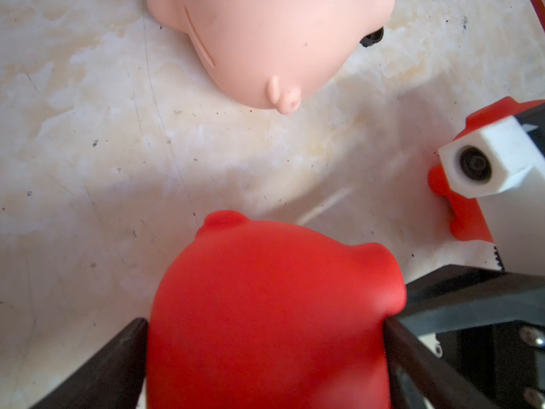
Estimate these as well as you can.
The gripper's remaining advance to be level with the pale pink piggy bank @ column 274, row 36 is 6 cm.
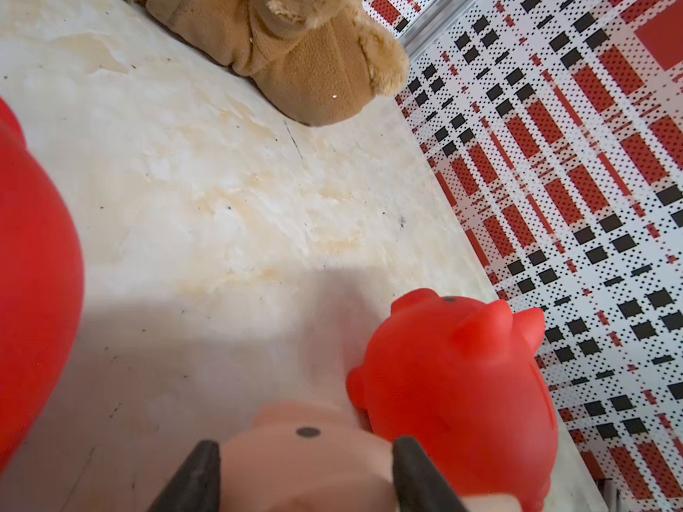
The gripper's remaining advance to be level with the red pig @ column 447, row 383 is 8 cm.
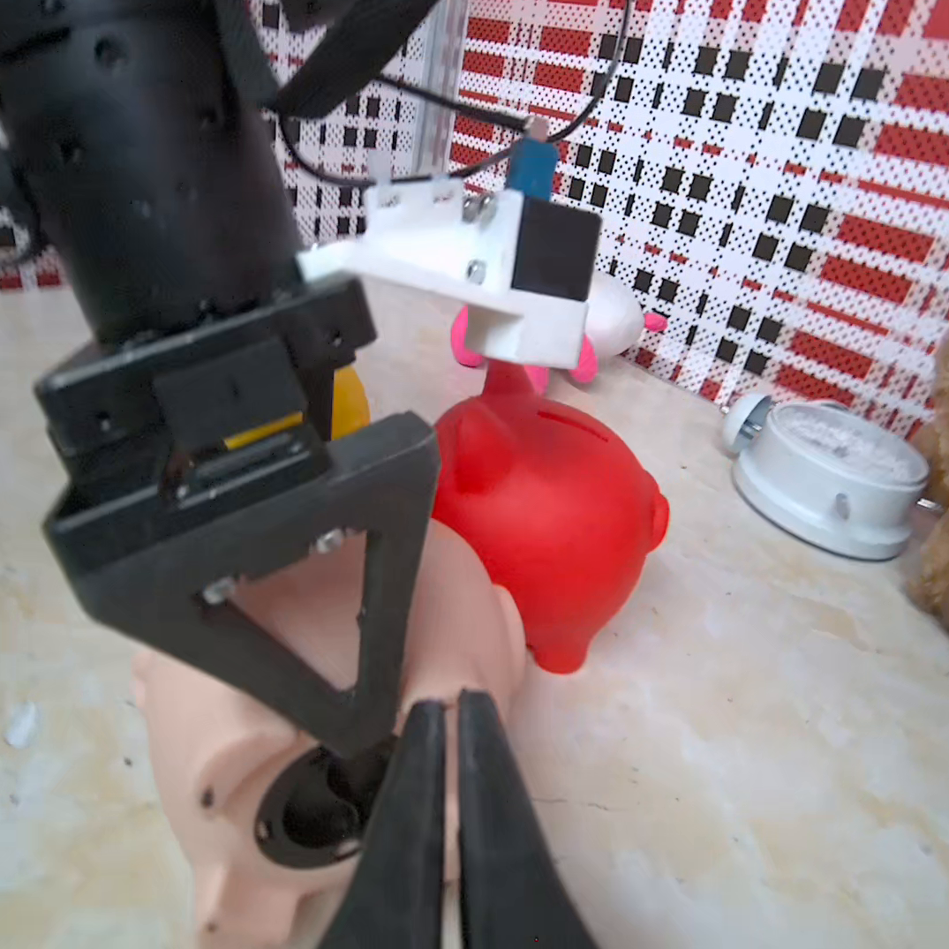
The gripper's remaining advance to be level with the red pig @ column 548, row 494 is 13 cm.
